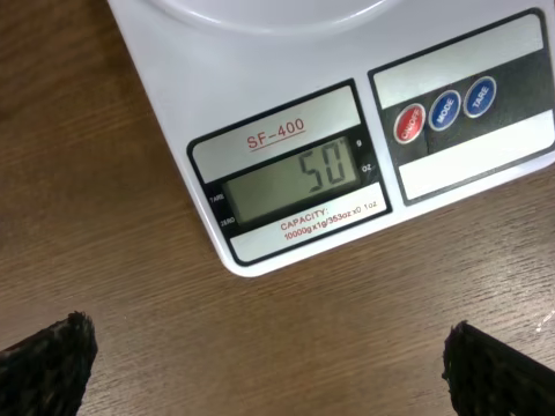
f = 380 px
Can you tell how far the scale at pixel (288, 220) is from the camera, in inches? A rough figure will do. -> The scale at pixel (288, 220) sits 6 in from the camera.
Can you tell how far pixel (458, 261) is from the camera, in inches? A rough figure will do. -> Pixel (458, 261) sits 7 in from the camera.
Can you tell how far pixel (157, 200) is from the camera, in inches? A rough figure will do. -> Pixel (157, 200) sits 7 in from the camera.
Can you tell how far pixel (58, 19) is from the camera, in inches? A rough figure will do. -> Pixel (58, 19) sits 6 in from the camera.
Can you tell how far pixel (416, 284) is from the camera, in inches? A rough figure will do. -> Pixel (416, 284) sits 7 in from the camera.
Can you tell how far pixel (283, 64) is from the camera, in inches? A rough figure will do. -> Pixel (283, 64) sits 5 in from the camera.
